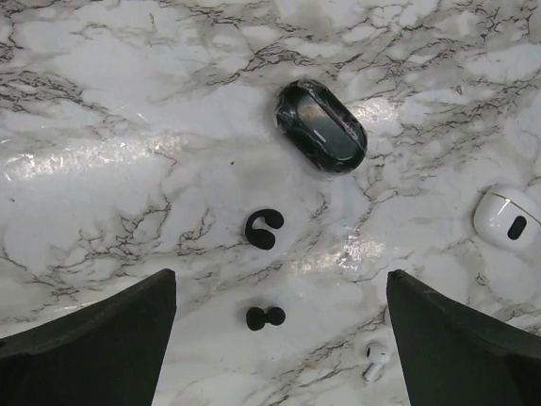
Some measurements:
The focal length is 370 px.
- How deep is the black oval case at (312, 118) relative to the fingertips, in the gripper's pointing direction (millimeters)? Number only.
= 112
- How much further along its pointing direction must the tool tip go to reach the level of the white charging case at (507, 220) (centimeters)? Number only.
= 9.8
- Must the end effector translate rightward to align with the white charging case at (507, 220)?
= Yep
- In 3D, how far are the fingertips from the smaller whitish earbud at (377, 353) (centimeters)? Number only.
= 16.7
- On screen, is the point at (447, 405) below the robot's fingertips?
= Yep
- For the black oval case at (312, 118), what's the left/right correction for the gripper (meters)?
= right: 0.015
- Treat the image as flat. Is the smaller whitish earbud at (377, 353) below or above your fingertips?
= Below
